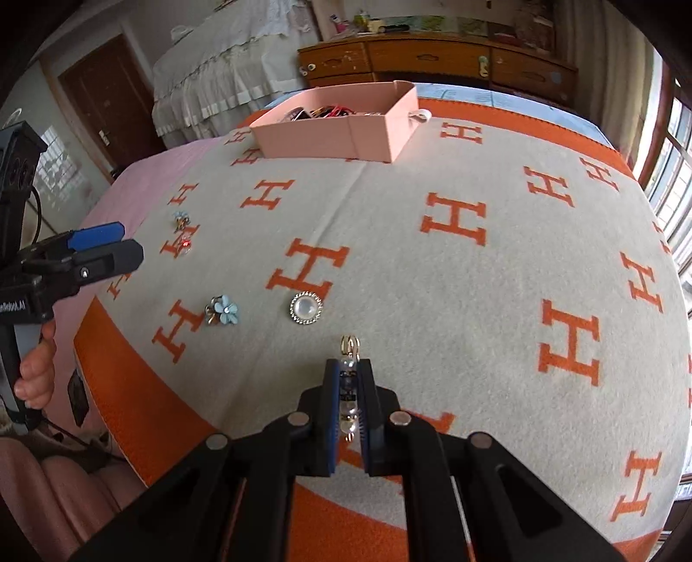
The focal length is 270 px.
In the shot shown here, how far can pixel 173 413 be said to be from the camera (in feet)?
0.46

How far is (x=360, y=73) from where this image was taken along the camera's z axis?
83.6 centimetres

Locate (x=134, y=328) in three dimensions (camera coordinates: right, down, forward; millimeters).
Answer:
(-201, 29, 191)

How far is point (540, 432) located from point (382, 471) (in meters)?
0.09

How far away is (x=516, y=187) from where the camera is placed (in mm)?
174

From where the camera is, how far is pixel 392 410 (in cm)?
8.7

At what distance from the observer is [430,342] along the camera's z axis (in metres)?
0.13

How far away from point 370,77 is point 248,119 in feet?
2.61

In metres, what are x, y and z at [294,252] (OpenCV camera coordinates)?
(-0.037, -0.033, 0.184)

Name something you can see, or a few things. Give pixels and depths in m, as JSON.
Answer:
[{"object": "round pearl brooch", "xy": [306, 308], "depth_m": 0.155}, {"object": "blue flower brooch", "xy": [223, 310], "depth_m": 0.159}, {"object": "blanket", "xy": [433, 277], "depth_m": 0.150}]

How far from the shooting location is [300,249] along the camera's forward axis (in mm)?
184

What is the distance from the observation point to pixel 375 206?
0.19 metres

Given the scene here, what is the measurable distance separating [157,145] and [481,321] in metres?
3.42

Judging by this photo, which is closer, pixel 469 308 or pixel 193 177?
pixel 469 308

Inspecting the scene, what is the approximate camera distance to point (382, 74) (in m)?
0.83

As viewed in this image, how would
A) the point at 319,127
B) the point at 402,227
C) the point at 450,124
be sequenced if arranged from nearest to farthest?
the point at 402,227, the point at 319,127, the point at 450,124

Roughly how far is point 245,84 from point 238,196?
4.213 feet

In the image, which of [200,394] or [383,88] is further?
[383,88]
